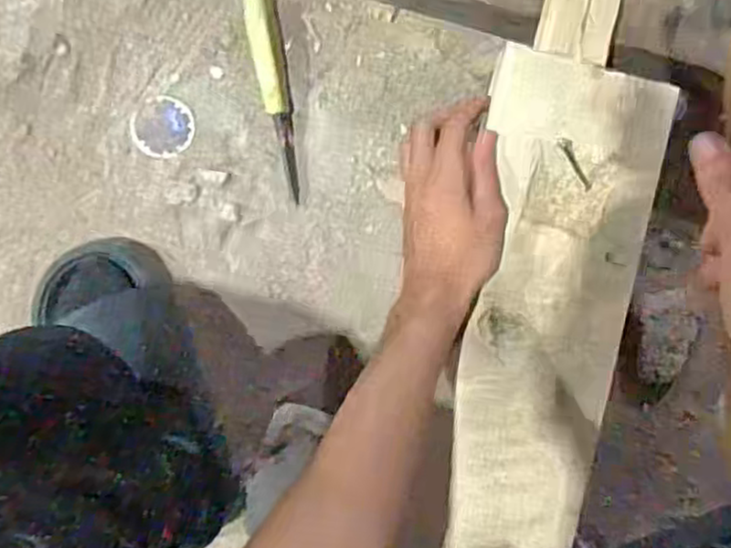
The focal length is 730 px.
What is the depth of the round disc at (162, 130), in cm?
64.6
